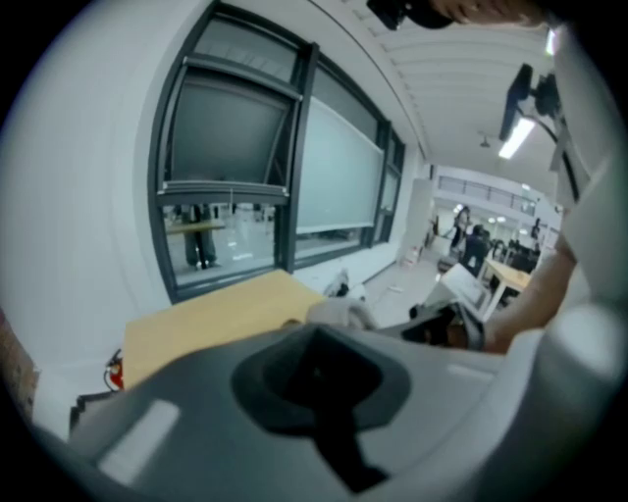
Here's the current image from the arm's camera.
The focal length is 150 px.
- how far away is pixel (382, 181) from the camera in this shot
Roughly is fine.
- 204 centimetres.
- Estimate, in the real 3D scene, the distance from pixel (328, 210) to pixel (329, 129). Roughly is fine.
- 81 centimetres.
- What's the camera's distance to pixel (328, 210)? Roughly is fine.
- 152 centimetres.
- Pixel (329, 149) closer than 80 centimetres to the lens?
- No.
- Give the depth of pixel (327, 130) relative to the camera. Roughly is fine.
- 118 centimetres.
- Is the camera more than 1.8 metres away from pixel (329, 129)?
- No.
